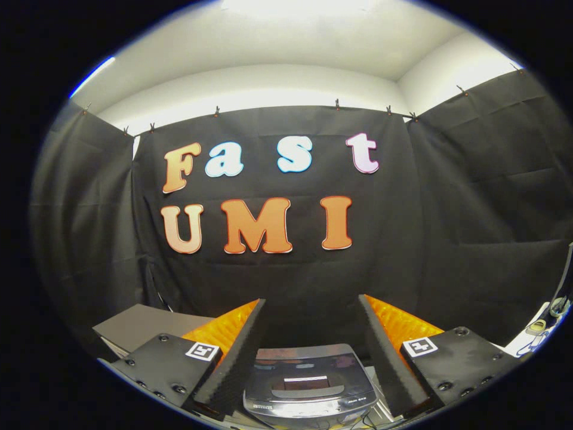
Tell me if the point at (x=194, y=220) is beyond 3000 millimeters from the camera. no
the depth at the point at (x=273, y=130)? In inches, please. Depth: 46.9 inches.
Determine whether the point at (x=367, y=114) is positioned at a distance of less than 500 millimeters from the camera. no
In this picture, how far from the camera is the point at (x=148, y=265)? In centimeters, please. It's roughly 108.1 centimeters from the lens.
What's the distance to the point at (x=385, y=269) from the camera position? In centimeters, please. It's about 100.8 centimeters away.
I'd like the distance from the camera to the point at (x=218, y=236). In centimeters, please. Depth: 108.5 centimeters.
